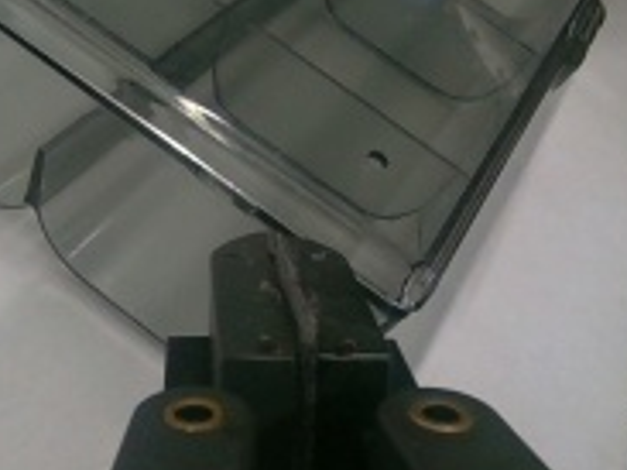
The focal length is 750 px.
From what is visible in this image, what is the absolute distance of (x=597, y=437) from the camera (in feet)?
0.56

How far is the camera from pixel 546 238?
20.5 cm

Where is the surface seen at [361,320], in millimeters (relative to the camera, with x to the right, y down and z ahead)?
(5, 10, 86)

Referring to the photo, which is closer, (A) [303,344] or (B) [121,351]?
(A) [303,344]

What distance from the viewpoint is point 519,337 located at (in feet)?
0.59

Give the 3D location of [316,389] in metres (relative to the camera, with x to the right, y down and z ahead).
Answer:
(0.000, 0.016, 0.079)

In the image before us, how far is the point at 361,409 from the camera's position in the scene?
80mm

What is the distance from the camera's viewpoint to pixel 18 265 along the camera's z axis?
0.438 feet

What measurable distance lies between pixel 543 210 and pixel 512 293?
34 mm

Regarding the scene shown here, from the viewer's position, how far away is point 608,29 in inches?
11.57

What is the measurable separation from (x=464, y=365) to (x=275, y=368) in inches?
3.80

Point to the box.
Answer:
(241, 32)

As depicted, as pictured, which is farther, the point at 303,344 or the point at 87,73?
the point at 87,73

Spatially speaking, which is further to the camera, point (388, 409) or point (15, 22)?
point (15, 22)

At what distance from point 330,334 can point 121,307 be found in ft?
0.22

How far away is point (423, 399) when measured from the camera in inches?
3.08

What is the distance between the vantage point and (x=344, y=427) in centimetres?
8.0

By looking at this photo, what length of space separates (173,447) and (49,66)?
0.224ft
